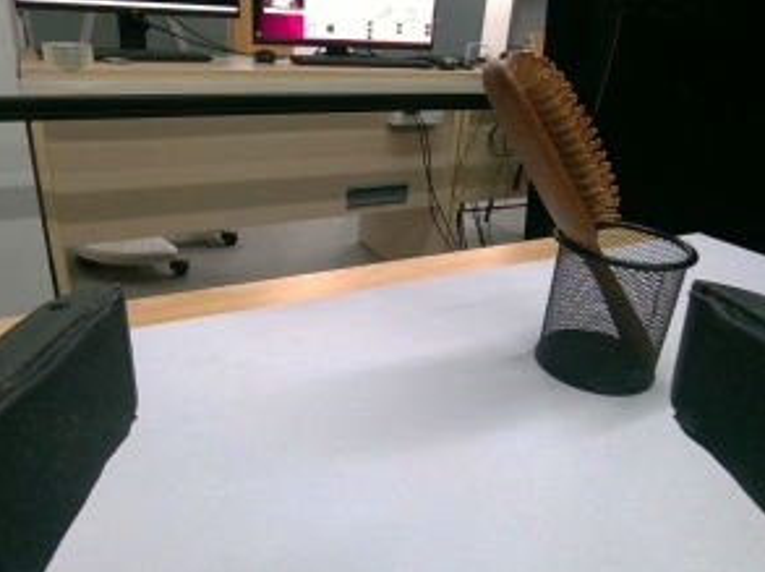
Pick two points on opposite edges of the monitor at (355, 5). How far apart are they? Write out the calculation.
Actual size ≈ 59.5 cm
Edges: (254, 5), (434, 5)
Size in the image = 434 - 254 = 180 px
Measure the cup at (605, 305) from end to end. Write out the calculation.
Actual size ≈ 12.4 cm
Edges: (578, 387), (632, 226)
Size in the image = √((632 - 578)² + (387 - 226)²) = 170 px
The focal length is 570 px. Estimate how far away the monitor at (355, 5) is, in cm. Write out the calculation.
Depth = focal length × actual size / size in the image = 570 × 59.5 / 180 = 188.4 cm
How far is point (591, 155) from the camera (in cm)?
33.5
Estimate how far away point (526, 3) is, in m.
4.726
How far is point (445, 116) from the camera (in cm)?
170.8
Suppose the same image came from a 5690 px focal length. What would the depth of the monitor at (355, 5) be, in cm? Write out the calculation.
Depth = focal length × actual size / size in the image = 5690 × 59.5 / 180 = 1880.9 cm
